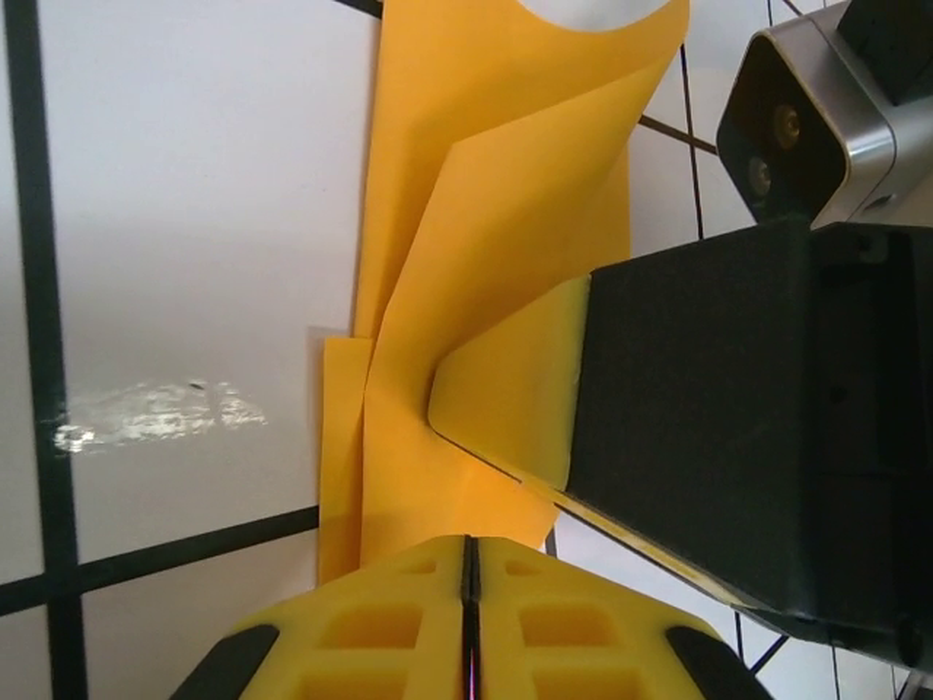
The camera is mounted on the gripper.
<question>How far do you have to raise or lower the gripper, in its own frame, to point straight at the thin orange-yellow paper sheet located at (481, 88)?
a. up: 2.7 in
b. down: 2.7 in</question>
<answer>a.</answer>
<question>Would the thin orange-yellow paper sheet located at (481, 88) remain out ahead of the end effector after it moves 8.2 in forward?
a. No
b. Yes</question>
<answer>a.</answer>
